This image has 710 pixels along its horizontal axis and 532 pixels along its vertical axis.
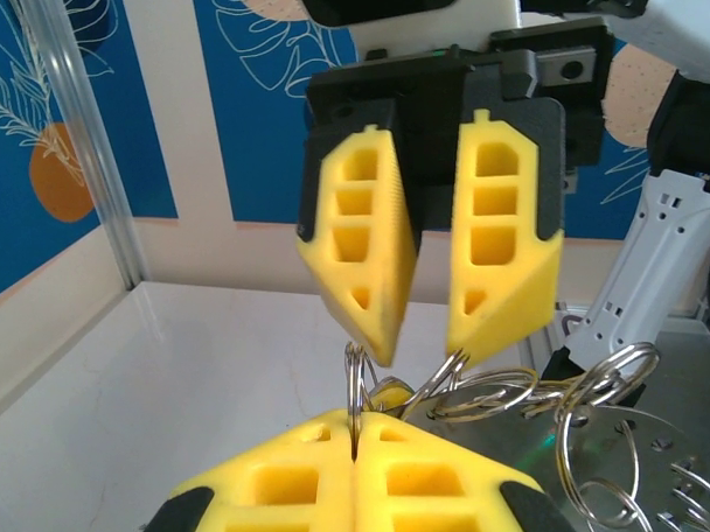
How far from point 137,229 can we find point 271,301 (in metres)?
0.308

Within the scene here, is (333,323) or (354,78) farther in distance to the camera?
(333,323)

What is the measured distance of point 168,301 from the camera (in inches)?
33.09

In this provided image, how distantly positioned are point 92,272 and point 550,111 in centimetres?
89.0

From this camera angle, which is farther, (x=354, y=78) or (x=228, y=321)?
(x=228, y=321)

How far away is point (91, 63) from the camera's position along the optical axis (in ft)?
2.369

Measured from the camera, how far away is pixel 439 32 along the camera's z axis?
5.66 inches

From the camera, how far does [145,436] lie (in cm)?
57.9

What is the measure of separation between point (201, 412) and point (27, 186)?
0.437 meters

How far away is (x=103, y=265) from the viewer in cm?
85.6

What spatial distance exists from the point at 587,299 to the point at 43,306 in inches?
35.18

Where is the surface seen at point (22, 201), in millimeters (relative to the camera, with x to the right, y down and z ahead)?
(-500, -97, 679)

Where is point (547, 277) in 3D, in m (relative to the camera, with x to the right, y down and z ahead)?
(0.045, 0.003, 0.108)

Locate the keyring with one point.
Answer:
(356,383)

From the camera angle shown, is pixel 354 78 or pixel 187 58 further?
pixel 187 58

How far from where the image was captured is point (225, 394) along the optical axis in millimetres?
636

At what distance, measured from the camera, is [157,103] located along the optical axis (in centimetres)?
73.9

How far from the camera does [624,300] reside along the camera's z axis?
0.401 m
